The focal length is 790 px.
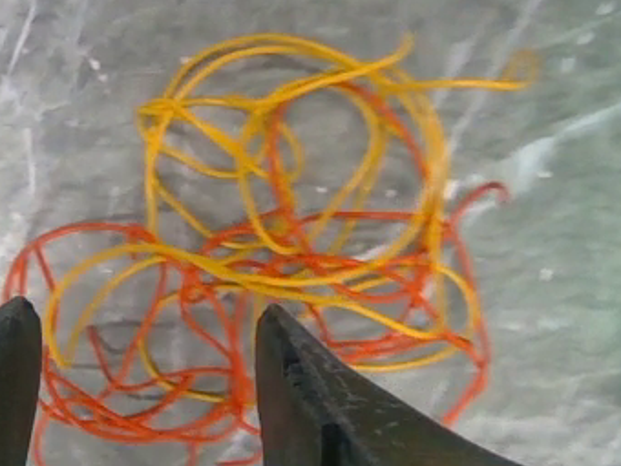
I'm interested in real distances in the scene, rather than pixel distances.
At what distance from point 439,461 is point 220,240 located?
0.174 metres

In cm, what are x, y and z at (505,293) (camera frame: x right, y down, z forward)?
(6.5, 2.1, 28.5)

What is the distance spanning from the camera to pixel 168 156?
23.7 centimetres

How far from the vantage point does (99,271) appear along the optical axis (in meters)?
0.244

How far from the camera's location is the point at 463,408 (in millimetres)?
297

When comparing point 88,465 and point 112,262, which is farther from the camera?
point 88,465

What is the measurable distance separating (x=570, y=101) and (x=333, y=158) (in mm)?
78

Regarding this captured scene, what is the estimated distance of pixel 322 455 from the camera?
0.085m

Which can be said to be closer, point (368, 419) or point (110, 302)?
point (368, 419)

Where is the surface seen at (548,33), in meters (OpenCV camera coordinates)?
(0.072, -0.061, 0.256)

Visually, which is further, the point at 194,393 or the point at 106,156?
the point at 194,393

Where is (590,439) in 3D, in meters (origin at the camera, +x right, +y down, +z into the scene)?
(0.103, 0.077, 0.316)

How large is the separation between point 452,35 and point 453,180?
0.046m

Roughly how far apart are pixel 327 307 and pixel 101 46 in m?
0.113

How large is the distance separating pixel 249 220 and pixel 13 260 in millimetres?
75

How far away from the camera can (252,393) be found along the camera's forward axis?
0.891ft

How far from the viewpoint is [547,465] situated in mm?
315

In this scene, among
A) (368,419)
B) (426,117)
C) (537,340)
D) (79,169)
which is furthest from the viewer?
(537,340)

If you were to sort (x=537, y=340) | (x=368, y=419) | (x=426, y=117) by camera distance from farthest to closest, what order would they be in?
(x=537, y=340), (x=426, y=117), (x=368, y=419)

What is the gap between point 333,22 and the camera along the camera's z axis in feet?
0.778

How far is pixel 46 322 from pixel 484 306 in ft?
0.487

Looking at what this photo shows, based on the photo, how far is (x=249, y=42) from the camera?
232 mm

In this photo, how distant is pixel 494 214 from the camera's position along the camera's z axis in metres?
0.273
